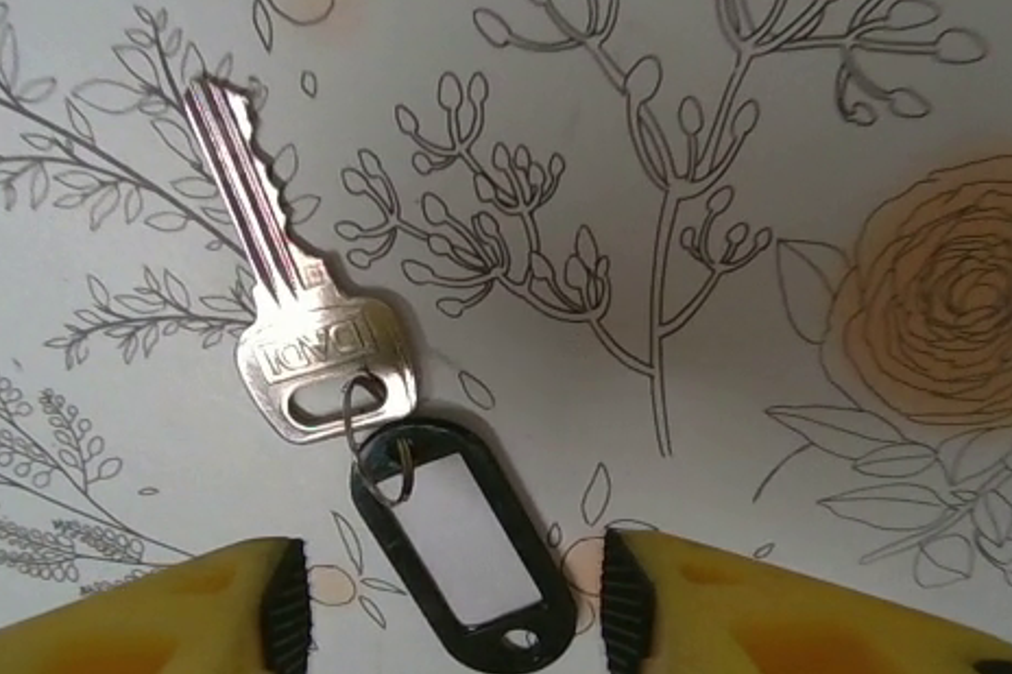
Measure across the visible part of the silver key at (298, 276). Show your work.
Physical size ≈ 4.9 cm
Edge pixels: (241, 92), (344, 425)
Size in pixels = √((344 − 241)² + (425 − 92)²) = 349 px
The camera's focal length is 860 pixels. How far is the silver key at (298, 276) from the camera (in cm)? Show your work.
Distance = focal length × physical size / size in pixels = 860 × 4.9 / 349 = 12.1 cm
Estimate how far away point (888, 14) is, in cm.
10.1
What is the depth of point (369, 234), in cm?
11.4
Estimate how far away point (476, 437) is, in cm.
12.2
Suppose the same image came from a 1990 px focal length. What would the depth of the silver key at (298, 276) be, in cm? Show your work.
Distance = focal length × physical size / size in pixels = 1990 × 4.9 / 349 = 27.9 cm
